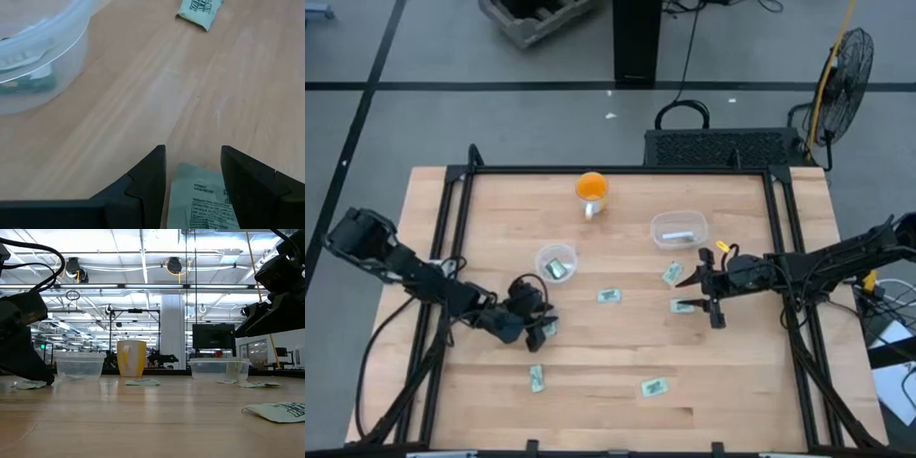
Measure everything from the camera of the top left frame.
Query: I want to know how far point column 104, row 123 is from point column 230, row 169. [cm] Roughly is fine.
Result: I'd say 8 centimeters.
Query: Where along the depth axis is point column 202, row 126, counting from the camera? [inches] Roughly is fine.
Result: About 5 inches.
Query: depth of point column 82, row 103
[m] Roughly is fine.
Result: Close to 0.13 meters.
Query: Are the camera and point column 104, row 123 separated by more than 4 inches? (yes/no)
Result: Yes
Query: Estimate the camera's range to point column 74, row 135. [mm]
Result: Estimated at 125 millimeters.
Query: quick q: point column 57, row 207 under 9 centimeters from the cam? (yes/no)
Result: Yes
